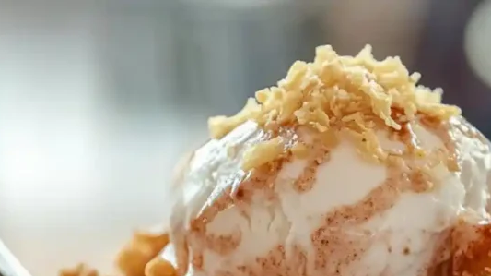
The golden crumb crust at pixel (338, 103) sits 31.5 centimetres from the camera.
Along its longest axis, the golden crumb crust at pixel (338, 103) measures 4.9 centimetres.
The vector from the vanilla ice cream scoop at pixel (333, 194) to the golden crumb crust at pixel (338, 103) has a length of 2.1 centimetres.
